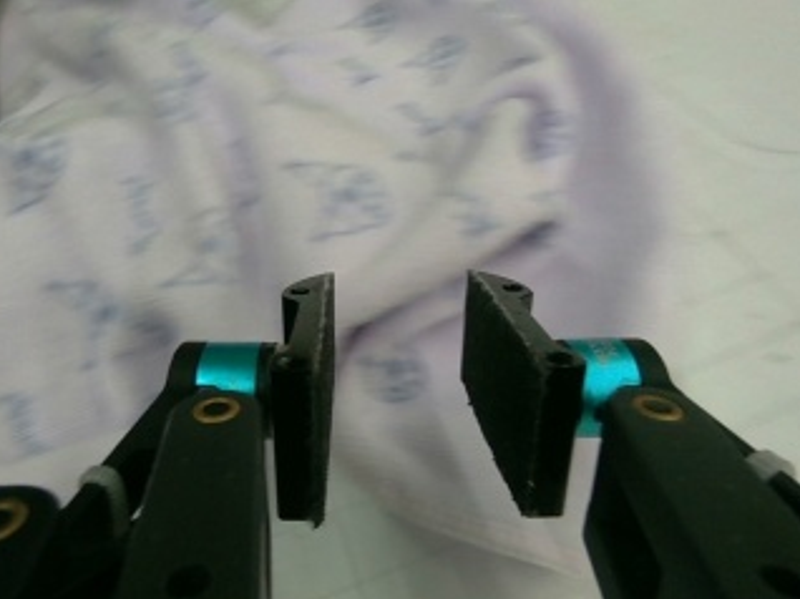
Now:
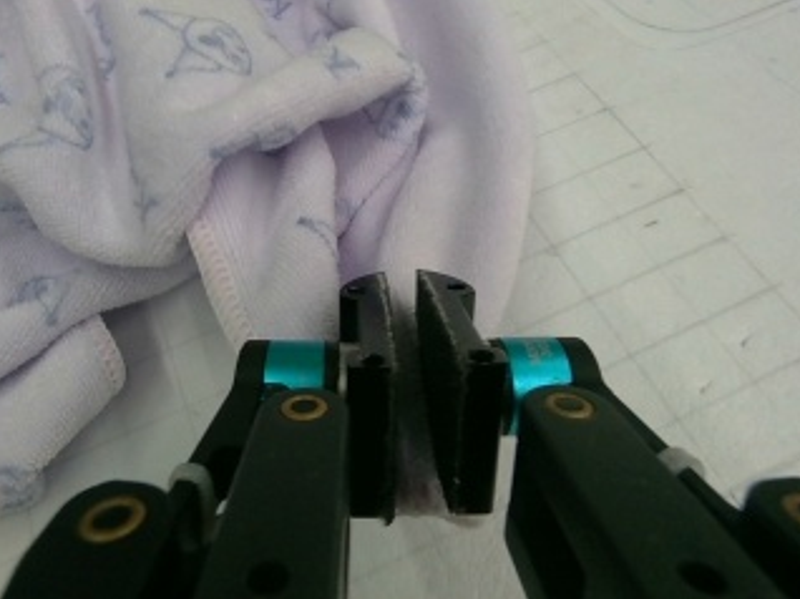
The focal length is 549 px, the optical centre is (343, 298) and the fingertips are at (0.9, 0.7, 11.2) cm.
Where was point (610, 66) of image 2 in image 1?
[718, 189]
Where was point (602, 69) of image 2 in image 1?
[710, 192]
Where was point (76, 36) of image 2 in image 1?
[223, 175]
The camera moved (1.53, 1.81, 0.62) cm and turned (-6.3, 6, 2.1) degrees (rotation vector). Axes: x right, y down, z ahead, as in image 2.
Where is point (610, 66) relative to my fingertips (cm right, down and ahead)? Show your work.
In image 1: (718, 189)
Lens distortion: small
Without the rotation = (718, 189) rotated by (6.3, -6, -2.1) degrees = (643, 121)
Shift in y = 121 - 66 = 55 px
Pixels from centre = 121 - 298 = -177 px
Depth = (focal length × move down - pixels from centre × move ahead) / shift = (549 × 1.81 - (-177) × 0.62) / 55 = (993.69 - (-109.74)) / 55 = 1103.43 / 55 = 20.1 cm
Right of the camera = (x - centre x) × depth / focal length = (610 - 343) × 20.1 / 549 = 9.8 cm
Down from the camera = (y - centre y) × depth / focal length = (66 - 298) × 20.1 / 549 = -8.5 cm
Offset = (right, down, depth) - fingertips = (9.8, -8.5, 20.1) - (0.9, 0.7, 11.2) = (8.9, -9.2, 8.9) cm
Is that point where the fingertips would close? no
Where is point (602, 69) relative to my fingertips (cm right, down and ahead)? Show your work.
In image 1: (710, 192)
Lens distortion: small
Without the rotation = (710, 192) rotated by (6.3, -6, -2.1) degrees = (636, 124)
Shift in y = 124 - 69 = 55 px
Pixels from centre = 124 - 298 = -174 px
Depth = (focal length × move down - pixels from centre × move ahead) / shift = (549 × 1.81 - (-174) × 0.62) / 55 = (993.69 - (-107.88)) / 55 = 1101.57 / 55 = 20.0 cm
Right of the camera = (x - centre x) × depth / focal length = (602 - 343) × 20.0 / 549 = 9.4 cm
Down from the camera = (y - centre y) × depth / focal length = (69 - 298) × 20.0 / 549 = -8.3 cm
Offset = (right, down, depth) - fingertips = (9.4, -8.3, 20.0) - (0.9, 0.7, 11.2) = (8.5, -9.0, 8.8) cm
Is that point where the fingertips would close? no
